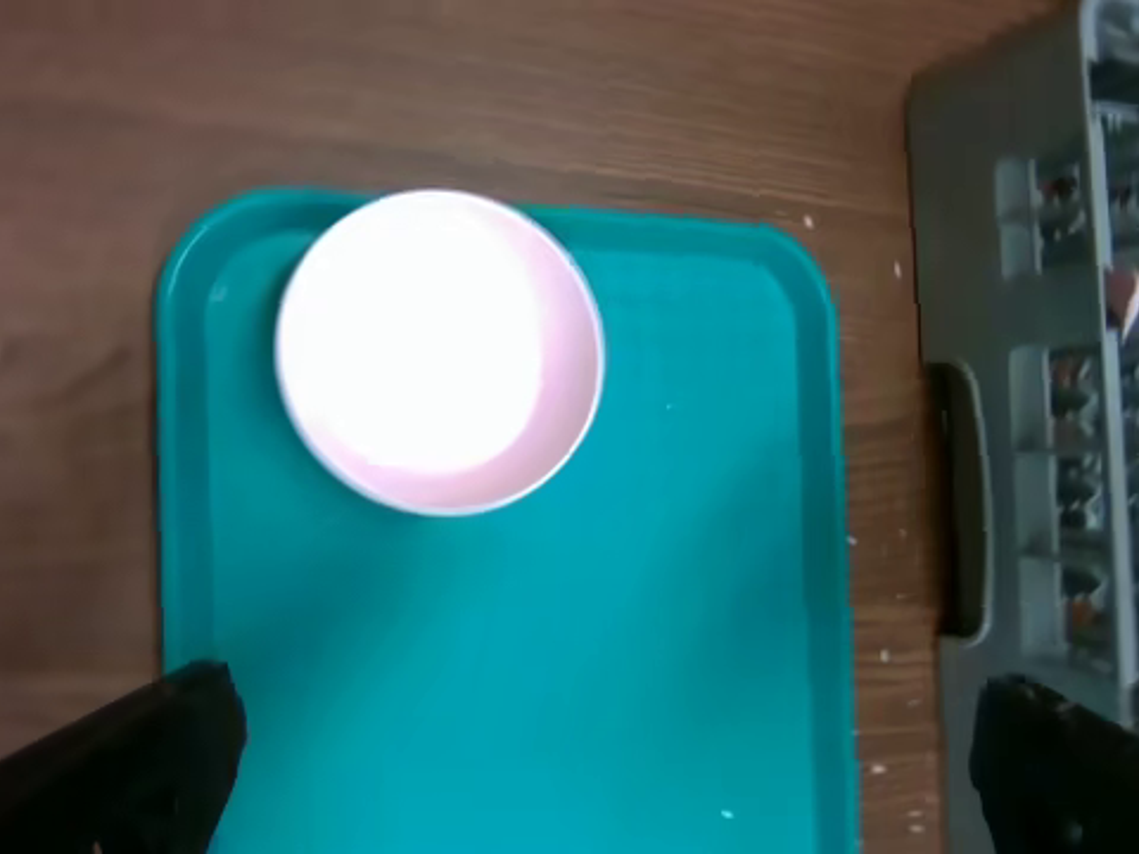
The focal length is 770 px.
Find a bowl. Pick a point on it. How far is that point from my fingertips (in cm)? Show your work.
Where the fingertips would meet: pixel (600, 702), depth ≈ 9.5 cm
Bowl: pixel (442, 359), depth ≈ 31.4 cm
Ahead = object depth - fingertip depth = 31.4 - 9.5 = 21.9 cm
Right of the fingertips ≈ -6.6 cm
Down from the fingertips ≈ -6.3 cm
Straight-line distance = √(ahead² + right² + down²) = √(21.9² + (-6.6)² + (-6.3)²) = 23.7 cm
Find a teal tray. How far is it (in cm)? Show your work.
Pixel: (542, 674)
Edge pixels: (160, 521), (843, 521)
Size in the image = 843 - 160 = 683 px
True size ≈ 30.3 cm
Distance = focal length × true size / size in the image = 770 × 30.3 / 683 = 34.2 cm
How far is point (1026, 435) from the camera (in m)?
0.382
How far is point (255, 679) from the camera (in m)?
0.298
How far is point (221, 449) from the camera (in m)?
0.296
